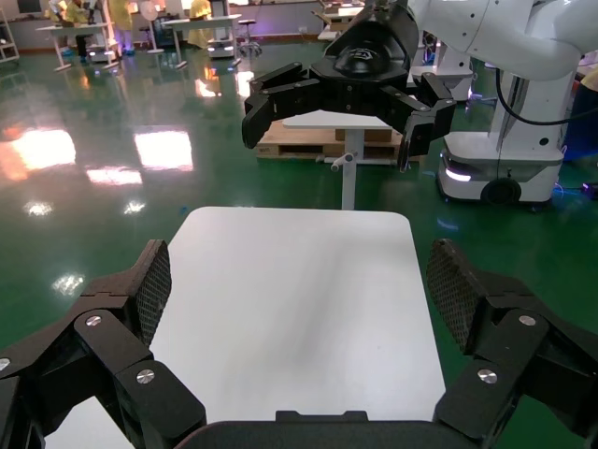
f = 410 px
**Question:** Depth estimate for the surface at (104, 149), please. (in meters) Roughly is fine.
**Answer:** 2.8

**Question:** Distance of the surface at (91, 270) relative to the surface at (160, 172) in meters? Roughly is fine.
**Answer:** 1.0

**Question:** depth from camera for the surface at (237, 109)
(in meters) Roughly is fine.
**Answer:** 3.7

